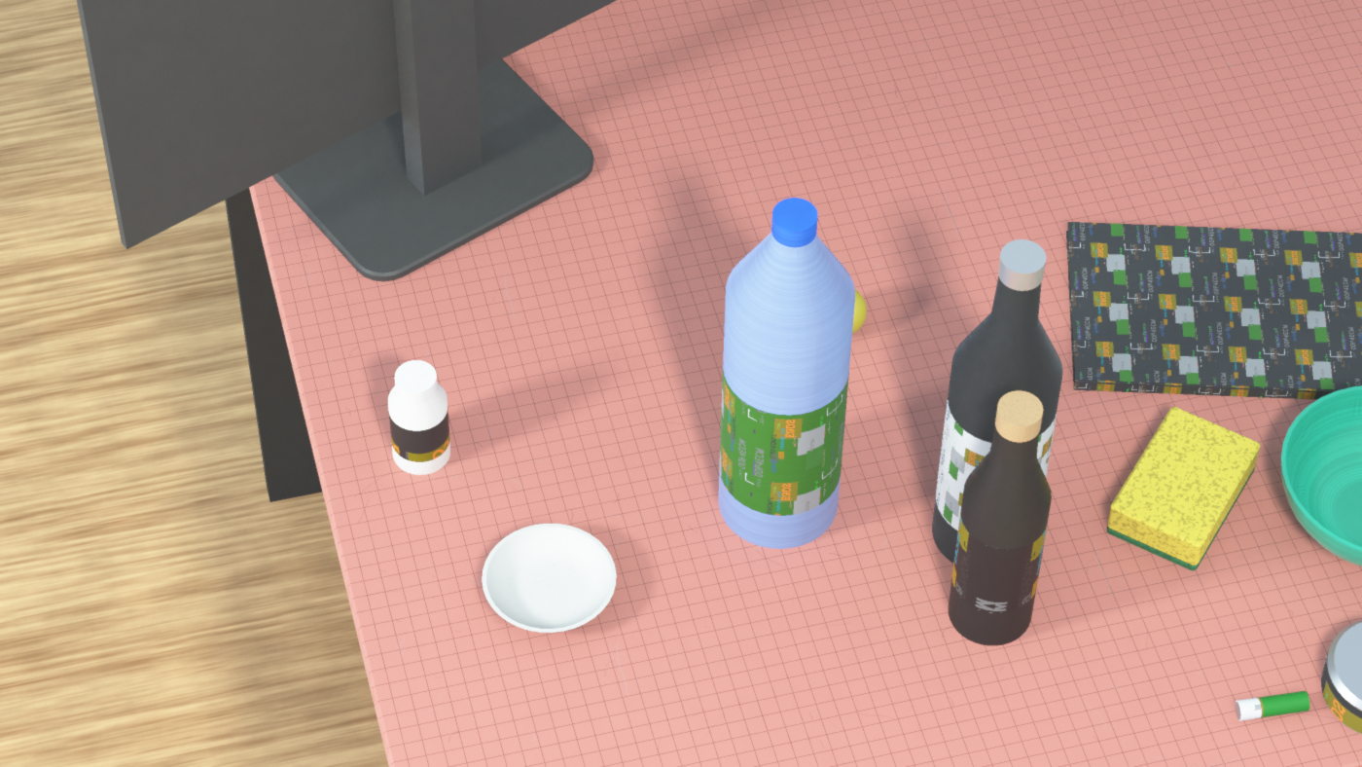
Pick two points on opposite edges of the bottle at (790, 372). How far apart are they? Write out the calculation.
True size ≈ 8.6 cm
Edge pixels: (723, 369), (848, 376)
Apparent size = √((848 - 723)² + (376 - 369)²) = 125 px
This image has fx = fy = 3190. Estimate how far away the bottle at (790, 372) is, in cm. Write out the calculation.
Depth = focal length × true size / apparent size = 3190 × 8.6 / 125 = 219.5 cm
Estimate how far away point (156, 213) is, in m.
2.369
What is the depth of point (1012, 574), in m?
2.194
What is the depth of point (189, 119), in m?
2.324
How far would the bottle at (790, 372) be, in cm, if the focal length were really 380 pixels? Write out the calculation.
Depth = focal length × true size / apparent size = 380 × 8.6 / 125 = 26.1 cm
